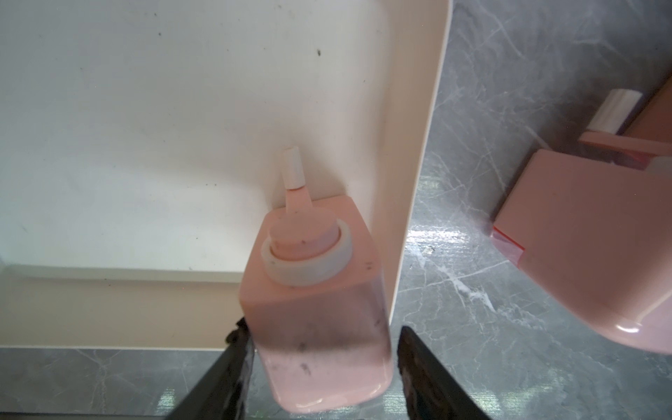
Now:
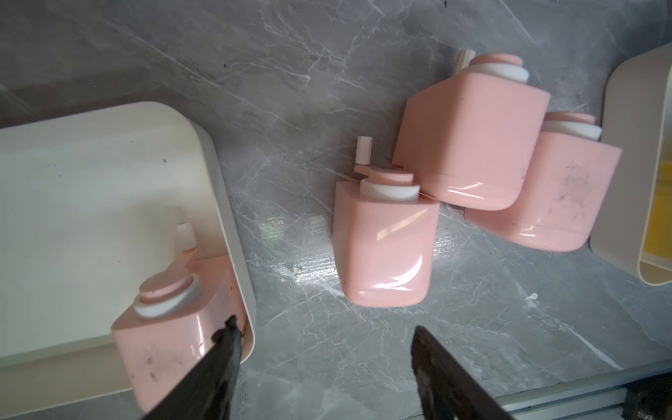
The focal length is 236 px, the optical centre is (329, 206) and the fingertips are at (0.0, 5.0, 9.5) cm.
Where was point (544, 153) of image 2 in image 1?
out of view
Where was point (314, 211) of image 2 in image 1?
[483, 181]
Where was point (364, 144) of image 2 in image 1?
[625, 101]
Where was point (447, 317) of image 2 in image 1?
[563, 340]
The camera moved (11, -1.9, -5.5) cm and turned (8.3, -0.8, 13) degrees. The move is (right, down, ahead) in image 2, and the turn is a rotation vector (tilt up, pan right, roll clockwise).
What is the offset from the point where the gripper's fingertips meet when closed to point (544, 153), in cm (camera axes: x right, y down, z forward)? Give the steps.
In image 1: out of view, so can't triangulate
Depth by eye ≈ 13.1 cm
Right of the camera ≈ 12.0 cm
Down from the camera ≈ -2.8 cm
Offset = (right, down, depth) − fingertips = (12.0, -2.8, 13.1) − (0.0, 5.0, 9.5) = (12.0, -7.8, 3.6) cm
Between the fingers? no
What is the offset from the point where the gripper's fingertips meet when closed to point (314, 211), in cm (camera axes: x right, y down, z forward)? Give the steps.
In image 1: (483, 181)
Lens distortion: small
Corrected for the turn = (483, 181) rotated by (-8.3, 0.8, -13) degrees = (480, 181)
Shift in x = 480 − 314 = 166 px
Pixels from centre = 480 − 329 = 151 px
Depth = (focal length × move right − pixels from centre × move ahead) ÷ shift = (236 × 11 − 151 × (-5.5)) ÷ 166 = (2596 − (-830.5)) ÷ 166 = 3426.5 ÷ 166 = 20.6 cm
Right of the camera = (x − centre x) × depth ÷ focal length = (314 − 329) × 20.6 ÷ 236 = -1.3 cm
Down from the camera = (y − centre y) × depth ÷ focal length = (211 − 206) × 20.6 ÷ 236 = 0.4 cm
Offset = (right, down, depth) − fingertips = (-1.3, 0.4, 20.6) − (0.0, 5.0, 9.5) = (-1.3, -4.6, 11.1) cm
Between the fingers? no
